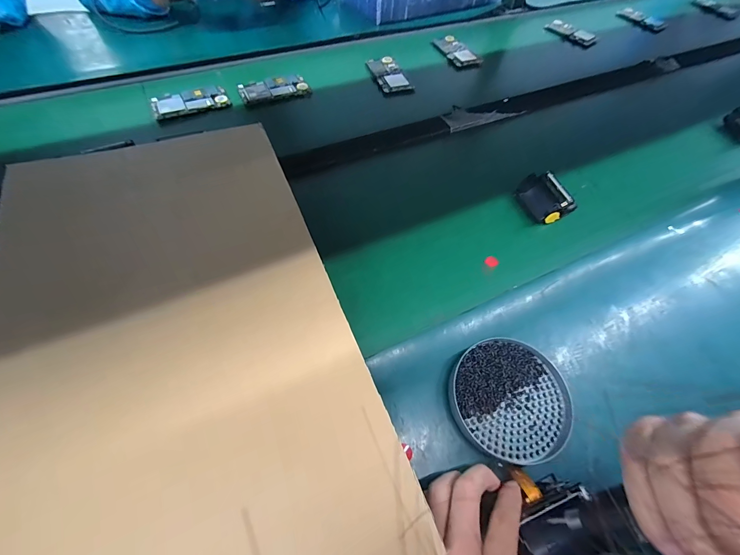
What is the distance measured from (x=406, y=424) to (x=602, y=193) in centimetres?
44.1

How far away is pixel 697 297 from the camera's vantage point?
0.402 m

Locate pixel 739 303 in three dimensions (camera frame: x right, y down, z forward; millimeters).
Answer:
(470, 33, 405)

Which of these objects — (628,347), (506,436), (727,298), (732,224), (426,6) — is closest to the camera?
(506,436)

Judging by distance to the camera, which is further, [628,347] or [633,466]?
[628,347]

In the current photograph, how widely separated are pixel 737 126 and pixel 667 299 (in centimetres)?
47.6

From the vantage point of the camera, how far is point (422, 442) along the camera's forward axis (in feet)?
0.995

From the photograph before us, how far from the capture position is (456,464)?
0.297 metres

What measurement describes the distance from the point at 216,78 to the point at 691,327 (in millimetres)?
821

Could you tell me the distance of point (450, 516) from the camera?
0.784ft

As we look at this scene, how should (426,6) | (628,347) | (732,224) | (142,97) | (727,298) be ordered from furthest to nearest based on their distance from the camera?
(426,6), (142,97), (732,224), (727,298), (628,347)

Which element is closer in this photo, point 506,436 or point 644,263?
point 506,436

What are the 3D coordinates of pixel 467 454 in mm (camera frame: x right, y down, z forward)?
(93, 168, 302)

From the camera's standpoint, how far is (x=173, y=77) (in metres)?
0.602

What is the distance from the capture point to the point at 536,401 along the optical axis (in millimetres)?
318

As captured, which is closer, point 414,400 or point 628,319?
point 414,400

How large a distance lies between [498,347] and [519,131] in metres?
0.610

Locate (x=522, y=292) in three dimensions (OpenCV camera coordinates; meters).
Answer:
(0.188, 0.019, 0.392)

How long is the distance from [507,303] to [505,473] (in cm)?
17.9

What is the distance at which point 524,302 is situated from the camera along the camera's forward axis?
382 millimetres

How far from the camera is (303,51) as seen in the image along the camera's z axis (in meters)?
0.653

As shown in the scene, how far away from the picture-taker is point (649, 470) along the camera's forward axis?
0.162 meters

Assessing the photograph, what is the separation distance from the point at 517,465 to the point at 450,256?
241mm
